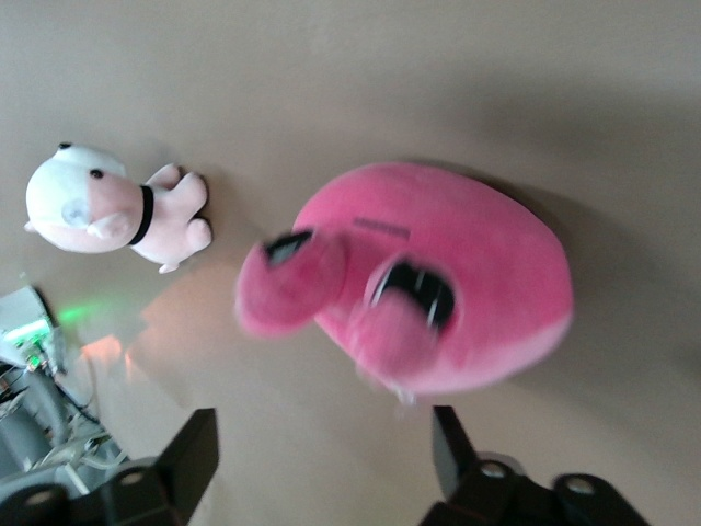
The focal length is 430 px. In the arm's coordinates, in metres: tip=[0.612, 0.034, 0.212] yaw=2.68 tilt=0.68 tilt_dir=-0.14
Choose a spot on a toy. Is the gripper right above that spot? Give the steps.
Toy: at (83, 203)
Spot straight below the gripper: (503, 273)
Gap right in the picture ≈ -0.363 m
Gap up in the picture ≈ 0.041 m
Picture right, in the arm's axes = (cos(yaw), sin(yaw)) = (cos(2.68), sin(2.68)) = (-0.895, 0.445)
Picture up, in the arm's axes = (-sin(yaw), cos(yaw)) = (-0.445, -0.895)
Move = gap right × picture right + gap up × picture up = -0.363 × (-0.895, 0.445) + 0.041 × (-0.445, -0.895) = (0.307, -0.198) m
New position = tip + move = (0.612, 0.034) + (0.307, -0.198) = (0.919, -0.164) m
Distance to move = √(0.307² + (-0.198)²) = 0.365 m
Lined up (within 0.02 m)? 0.365 ≥ 0.02, so no
